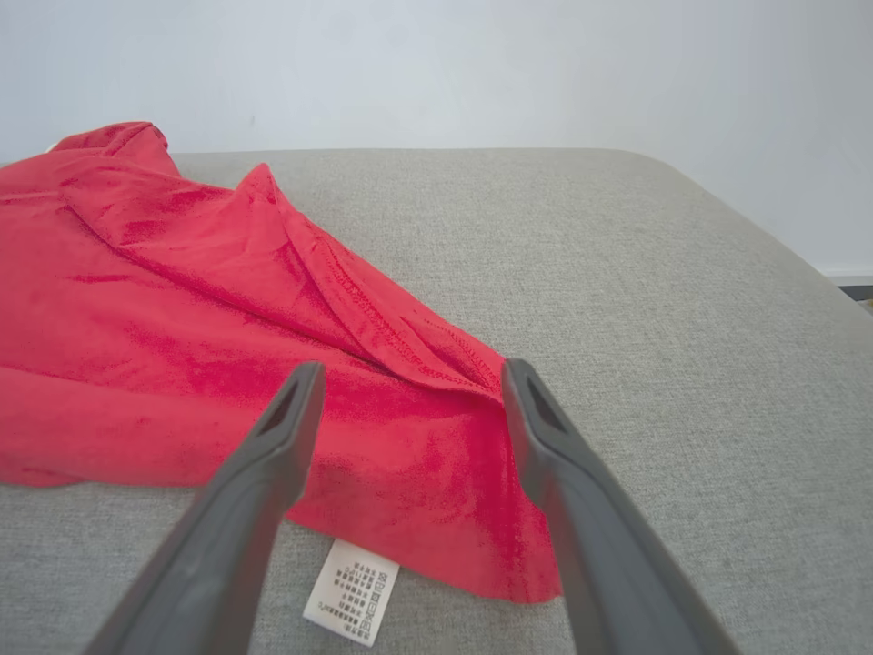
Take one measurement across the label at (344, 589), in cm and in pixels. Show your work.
Actual span ≈ 2.6 cm
Edge pixels: (318, 578), (385, 606)
Span in the image = sqrt((385 - 318)^2 + (606 - 578)^2) = 73 px
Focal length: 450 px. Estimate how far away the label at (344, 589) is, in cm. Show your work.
Depth = focal length * actual span / span in the image = 450 * 2.6 / 73 = 16.0 cm
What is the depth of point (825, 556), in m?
0.16
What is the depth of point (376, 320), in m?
0.22
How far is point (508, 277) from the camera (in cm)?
26.1
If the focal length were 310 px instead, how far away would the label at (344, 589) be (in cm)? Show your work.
Depth = focal length * actual span / span in the image = 310 * 2.6 / 73 = 11.0 cm
